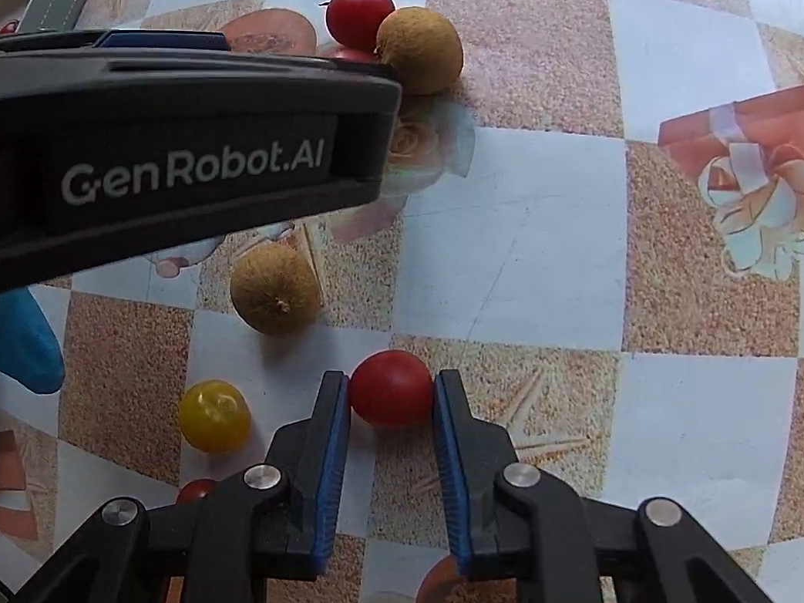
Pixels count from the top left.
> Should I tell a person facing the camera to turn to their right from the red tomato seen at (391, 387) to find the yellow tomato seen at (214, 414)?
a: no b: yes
b: yes
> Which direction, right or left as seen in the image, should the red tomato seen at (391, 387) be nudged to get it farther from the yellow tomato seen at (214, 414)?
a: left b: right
b: right
